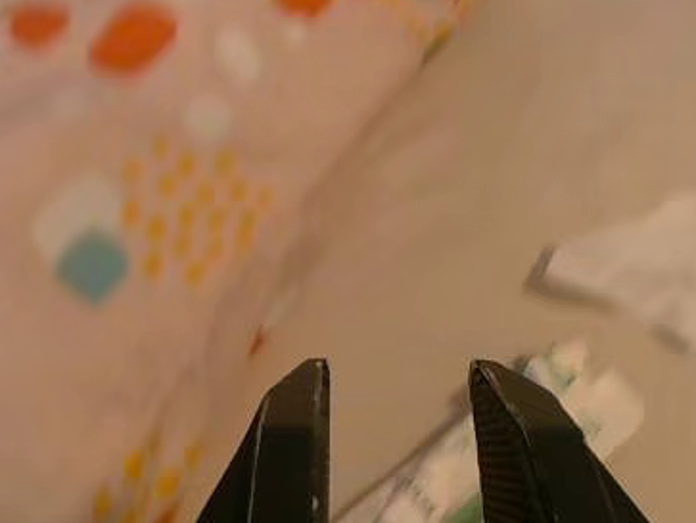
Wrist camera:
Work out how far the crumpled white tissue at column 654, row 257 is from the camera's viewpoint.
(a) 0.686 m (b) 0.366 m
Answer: (b)
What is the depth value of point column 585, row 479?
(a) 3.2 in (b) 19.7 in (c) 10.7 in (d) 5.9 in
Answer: (a)
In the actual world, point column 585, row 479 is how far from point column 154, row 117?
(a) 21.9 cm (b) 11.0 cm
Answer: (a)
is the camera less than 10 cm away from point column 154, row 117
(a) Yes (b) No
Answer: (b)
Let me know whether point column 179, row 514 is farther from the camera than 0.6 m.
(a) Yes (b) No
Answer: (b)
